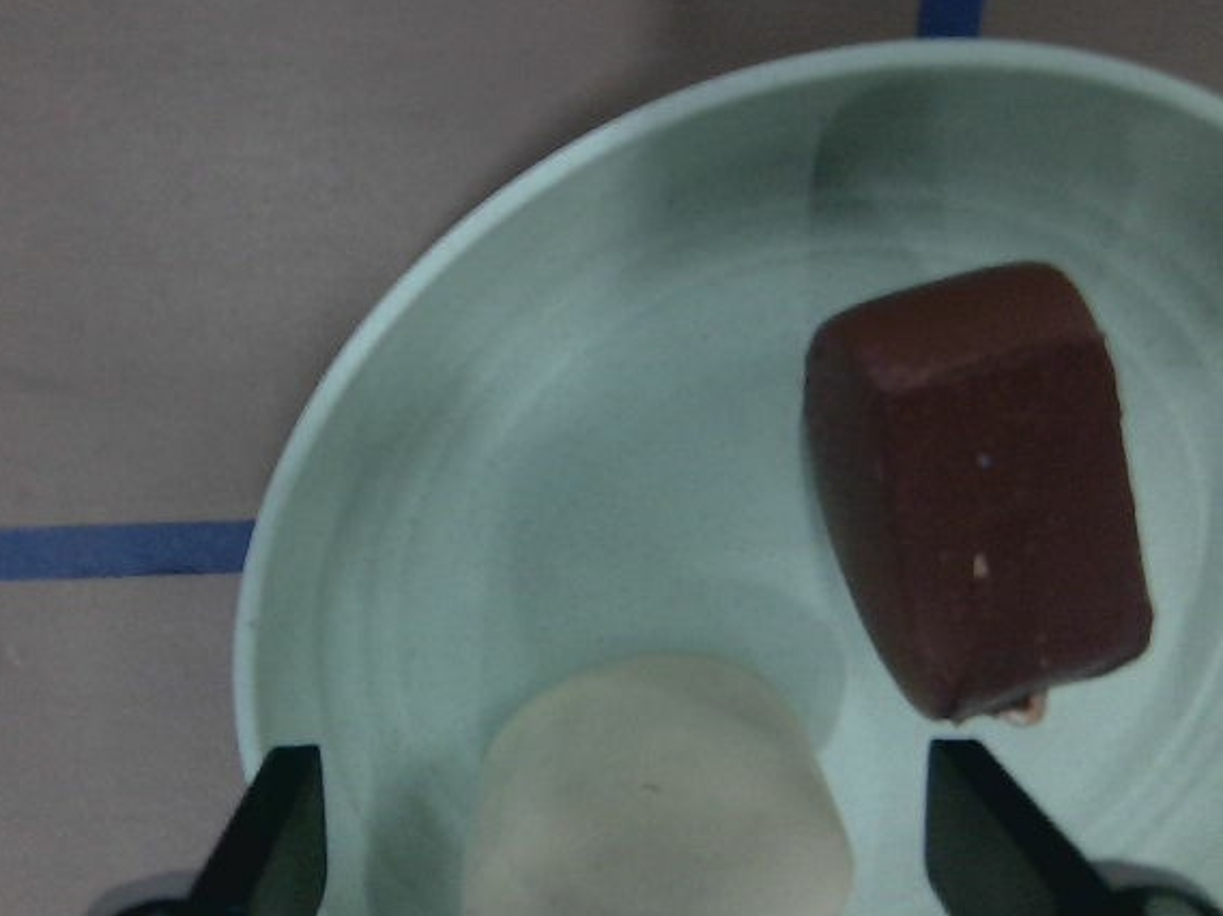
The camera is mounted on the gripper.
### Can you estimate how wide the brown bun at column 976, row 480 actually is? Report lengths in meters. Tell me briefly.
Maybe 0.041 m.

### closest to cam between the brown bun at column 976, row 480 and the cream bun at column 654, row 794? Tell me briefly.
Pretty sure it's the brown bun.

### Along whichever side is longest, how long is the brown bun at column 976, row 480? Report lengths in meters. Tell me briefly.
close to 0.061 m

### I'm wondering how far the brown bun at column 976, row 480 is from the cream bun at column 654, row 794. Report lengths in meters. Tell me briefly.
They're about 0.064 m apart.

